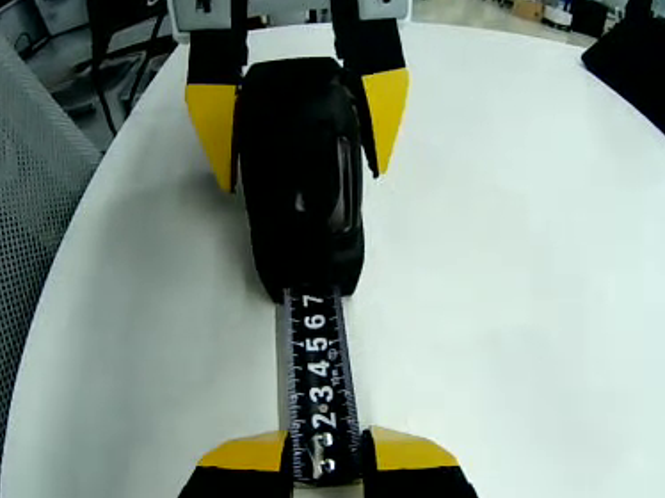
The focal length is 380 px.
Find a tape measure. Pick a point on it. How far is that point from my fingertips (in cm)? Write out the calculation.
Where the fingertips would meet: at (328, 429), depth ~ 12.5 cm
Tape measure: at (320, 383), depth ~ 12.9 cm
Ahead = object depth - fingertip depth = 12.9 - 12.5 = 0.4 cm
Right of the fingertips ~ -0.3 cm
Down from the fingertips ~ -1.7 cm
Distance = sqrt(ahead**2 + right**2 + down**2) = sqrt(0.4**2 + (-0.3)**2 + (-1.7)**2) = 1.8 cm
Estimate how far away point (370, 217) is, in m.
0.195
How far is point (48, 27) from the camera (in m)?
0.915
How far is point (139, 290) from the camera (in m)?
0.170
